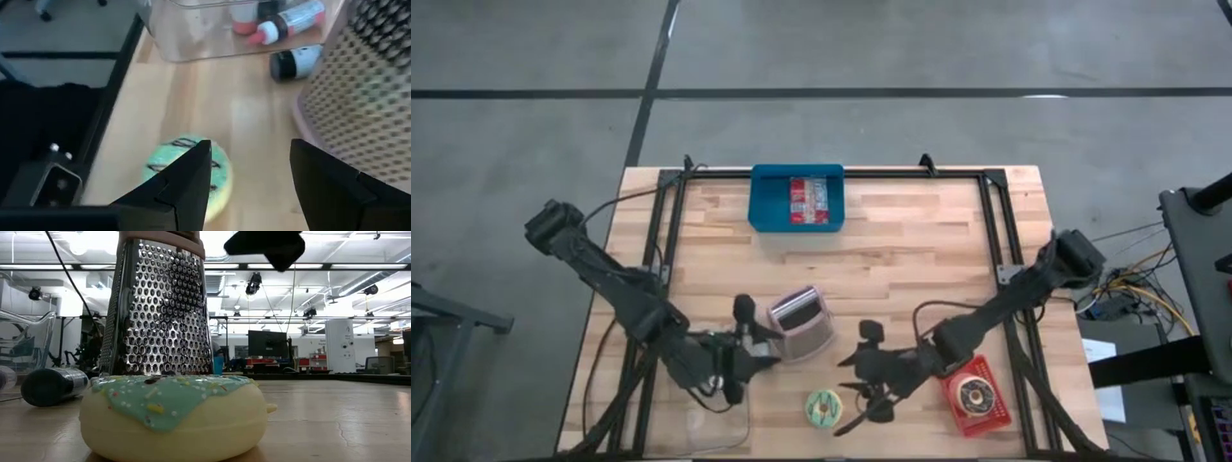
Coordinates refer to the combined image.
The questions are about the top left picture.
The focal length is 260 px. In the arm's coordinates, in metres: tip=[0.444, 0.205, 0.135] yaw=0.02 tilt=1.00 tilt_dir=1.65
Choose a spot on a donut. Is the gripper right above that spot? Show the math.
Donut: pixel (163, 156)
Spot straight below the gripper: (262, 227)
Error right in the picture: about -0.084 m
Error up in the picture: about 0.053 m
Picture right, in the arm's axes = (cos(yaw), sin(yaw)) = (cos(0.02), sin(0.02)) = (1.000, 0.020)
Picture up, in the arm's axes = (-sin(yaw), cos(yaw)) = (-0.020, 1.000)
Move = error right * picture right + error up * picture up = -0.084 * (1.000, 0.020) + 0.053 * (-0.020, 1.000) = (-0.085, 0.051) m
New position = tip + move = (0.444, 0.205) + (-0.085, 0.051) = (0.359, 0.256) m
Length of the move = sqrt((-0.085)^2 + 0.051^2) = 0.099 m
Lined up (within 0.02 m)? 0.099 >= 0.02, so no
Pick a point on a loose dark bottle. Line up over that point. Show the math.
Loose dark bottle: pixel (292, 59)
Spot straight below the gripper: (262, 227)
Error right in the picture: about 0.046 m
Error up in the picture: about 0.169 m
Picture right, in the arm's axes = (cos(yaw), sin(yaw)) = (cos(0.02), sin(0.02)) = (1.000, 0.020)
Picture up, in the arm's axes = (-sin(yaw), cos(yaw)) = (-0.020, 1.000)
Move = error right * picture right + error up * picture up = 0.046 * (1.000, 0.020) + 0.169 * (-0.020, 1.000) = (0.043, 0.170) m
New position = tip + move = (0.444, 0.205) + (0.043, 0.170) = (0.487, 0.375) m
Length of the move = sqrt(0.043^2 + 0.170^2) = 0.175 m
Lined up before moving (within 0.02 m)? 0.175 >= 0.02, so no
